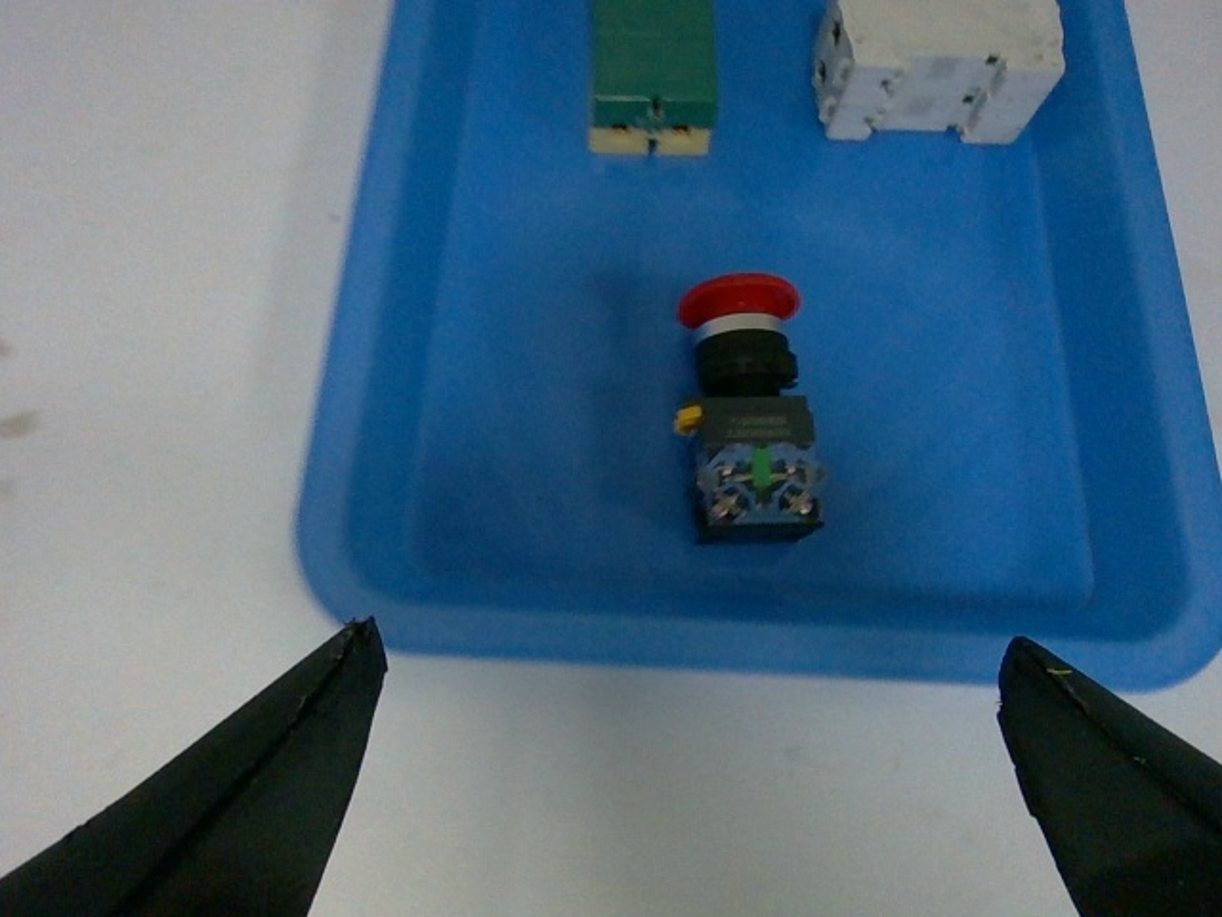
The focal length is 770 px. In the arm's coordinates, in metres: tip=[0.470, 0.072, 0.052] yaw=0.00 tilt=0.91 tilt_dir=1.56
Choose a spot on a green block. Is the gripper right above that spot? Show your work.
Green block: at (650, 79)
Spot straight below the gripper: (623, 711)
Error right in the image ≈ 0.005 m
Error up in the image ≈ 0.209 m
Image right, in the arm's axes = (cos(yaw), sin(yaw)) = (cos(0.00), sin(0.00)) = (1.000, 0.000)
Image up, in the arm's axes = (-sin(yaw), cos(yaw)) = (0.000, 1.000)
Move = error right × image right + error up × image up = 0.005 × (1.000, 0.000) + 0.209 × (0.000, 1.000) = (0.005, 0.209) m
New position = tip + move = (0.470, 0.072) + (0.005, 0.209) = (0.475, 0.281) m
Distance to move = √(0.005² + 0.209²) = 0.209 m
Lined up (within 0.02 m)? 0.209 ≥ 0.02, so no
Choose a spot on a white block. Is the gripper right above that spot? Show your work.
White block: at (936, 65)
Spot straight below the gripper: (623, 711)
Error right in the image ≈ 0.105 m
Error up in the image ≈ 0.214 m
Image right, in the arm's axes = (cos(yaw), sin(yaw)) = (cos(0.00), sin(0.00)) = (1.000, 0.000)
Image up, in the arm's axes = (-sin(yaw), cos(yaw)) = (0.000, 1.000)
Move = error right × image right + error up × image up = 0.105 × (1.000, 0.000) + 0.214 × (0.000, 1.000) = (0.105, 0.214) m
New position = tip + move = (0.470, 0.072) + (0.105, 0.214) = (0.575, 0.286) m
Distance to move = √(0.105² + 0.214²) = 0.238 m
Lined up (within 0.02 m)? 0.238 ≥ 0.02, so no
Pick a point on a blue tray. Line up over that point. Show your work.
Blue tray: at (499, 440)
Spot straight below the gripper: (623, 711)
Error right in the image ≈ -0.042 m
Error up in the image ≈ 0.085 m
Image right, in the arm's axes = (cos(yaw), sin(yaw)) = (cos(0.00), sin(0.00)) = (1.000, 0.000)
Image up, in the arm's axes = (-sin(yaw), cos(yaw)) = (0.000, 1.000)
Move = error right × image right + error up × image up = -0.042 × (1.000, 0.000) + 0.085 × (0.000, 1.000) = (-0.042, 0.085) m
New position = tip + move = (0.470, 0.072) + (-0.042, 0.085) = (0.428, 0.157) m
Distance to move = √((-0.042)² + 0.085²) = 0.095 m
Already lined up (within 0.02 m)? 0.095 ≥ 0.02, so no
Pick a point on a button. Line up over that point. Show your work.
Button: at (749, 409)
Spot straight below the gripper: (623, 711)
Error right in the image ≈ 0.034 m
Error up in the image ≈ 0.081 m
Image right, in the arm's axes = (cos(yaw), sin(yaw)) = (cos(0.00), sin(0.00)) = (1.000, 0.000)
Image up, in the arm's axes = (-sin(yaw), cos(yaw)) = (0.000, 1.000)
Move = error right × image right + error up × image up = 0.034 × (1.000, 0.000) + 0.081 × (0.000, 1.000) = (0.034, 0.081) m
New position = tip + move = (0.470, 0.072) + (0.034, 0.081) = (0.504, 0.153) m
Distance to move = √(0.034² + 0.081²) = 0.088 m
Already lined up (within 0.02 m)? 0.088 ≥ 0.02, so no
